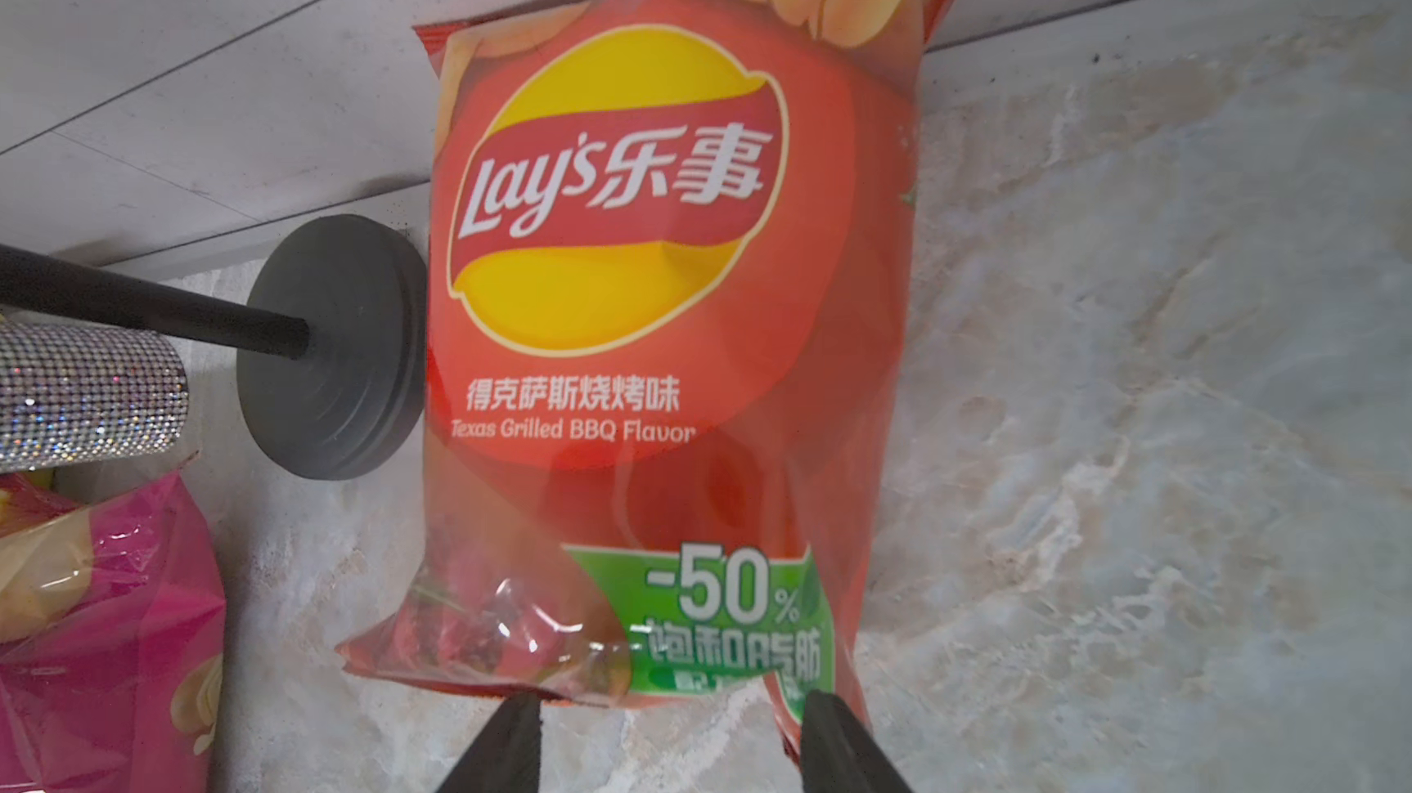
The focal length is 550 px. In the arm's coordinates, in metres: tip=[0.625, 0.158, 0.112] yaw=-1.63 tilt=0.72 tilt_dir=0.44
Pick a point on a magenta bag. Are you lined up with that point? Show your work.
Magenta bag: pixel (69, 624)
Spot straight below the gripper: (685, 705)
Offset right in the picture ≈ -0.262 m
Offset up in the picture ≈ -0.012 m (as if seen from straight overhead; perspective puts the point's pixel above the landing spot)
Picture right, in the arm's axes = (cos(yaw), sin(yaw)) = (cos(-1.63), sin(-1.63)) = (-0.059, -0.998)
Picture up, in the arm's axes = (-sin(yaw), cos(yaw)) = (0.998, -0.059)
Move = offset right × picture right + offset up × picture up = -0.262 × (-0.059, -0.998) + (-0.012) × (0.998, -0.059) = (0.003, 0.262) m
Goal = tip + move = (0.625, 0.158) + (0.003, 0.262) = (0.628, 0.420) m
Distance to move = √(0.003² + 0.262²) = 0.262 m
Lined up (within 0.02 m)? 0.262 ≥ 0.02, so no
